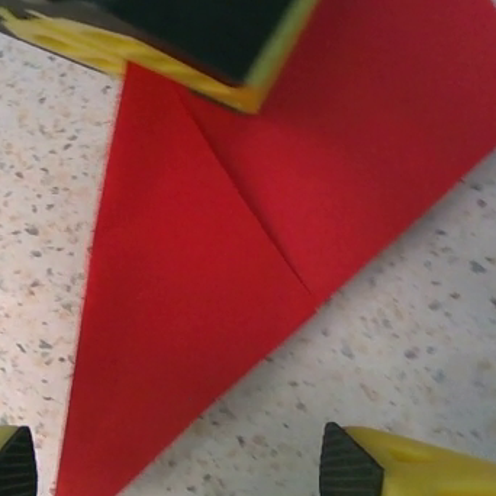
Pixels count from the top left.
Query: What's the fingertip-to-target distance if the target is the red paper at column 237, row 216 (cm)? No need to be exact. Tell me briefly.
Result: 7 cm, roughly.
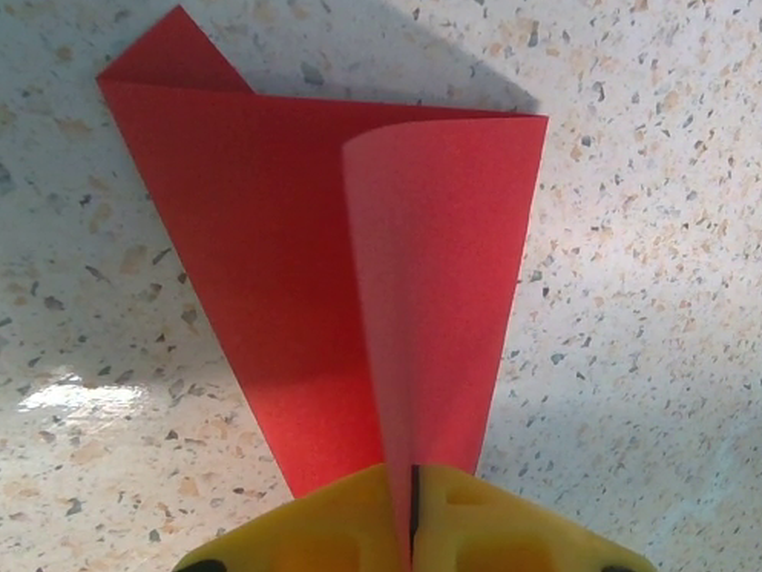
Query: What's the fingertip-to-target distance if the target is the red paper at column 348, row 235 (cm)? No need to be exact. Tell me briefly.
Result: 5 cm, roughly.
